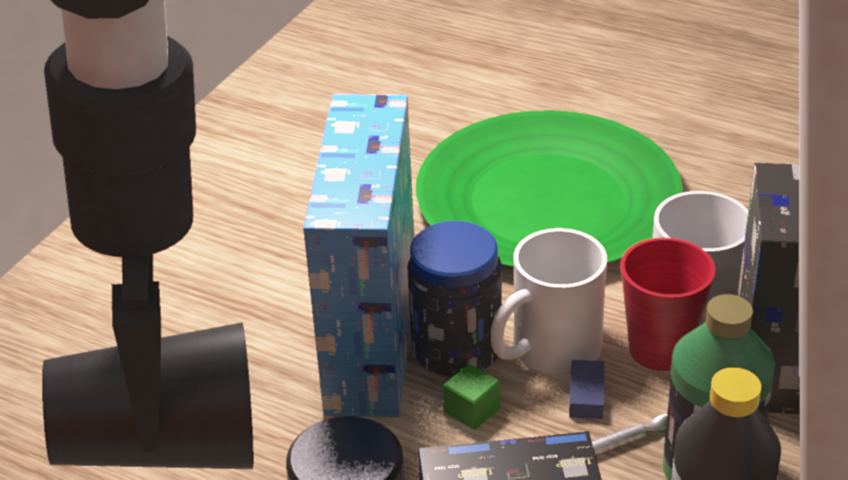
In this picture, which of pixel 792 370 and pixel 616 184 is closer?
pixel 792 370

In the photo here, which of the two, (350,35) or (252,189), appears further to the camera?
(350,35)

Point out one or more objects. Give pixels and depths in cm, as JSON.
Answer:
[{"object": "mug", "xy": [553, 309], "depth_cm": 114.8}, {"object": "box", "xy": [361, 254], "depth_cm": 105.8}]

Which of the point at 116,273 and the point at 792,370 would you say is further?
the point at 116,273

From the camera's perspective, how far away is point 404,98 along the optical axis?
1.171m

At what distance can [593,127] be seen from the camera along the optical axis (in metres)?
1.427

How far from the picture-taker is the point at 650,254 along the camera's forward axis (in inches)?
46.67

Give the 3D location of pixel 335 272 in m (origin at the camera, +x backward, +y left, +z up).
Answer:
(-1.070, 0.063, -0.023)

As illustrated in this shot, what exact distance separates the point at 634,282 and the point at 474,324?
0.448 ft

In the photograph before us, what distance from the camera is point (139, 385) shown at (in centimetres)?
73.5

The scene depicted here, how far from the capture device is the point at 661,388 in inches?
46.21

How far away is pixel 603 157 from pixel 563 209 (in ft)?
0.279

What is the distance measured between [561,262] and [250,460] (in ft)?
1.510

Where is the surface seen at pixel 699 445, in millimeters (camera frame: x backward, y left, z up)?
(-940, -172, -129)

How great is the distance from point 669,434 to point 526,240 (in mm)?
198

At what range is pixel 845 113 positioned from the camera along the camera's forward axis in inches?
26.42

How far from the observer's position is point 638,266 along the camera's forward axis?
118.5cm

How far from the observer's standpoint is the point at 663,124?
1.456 m
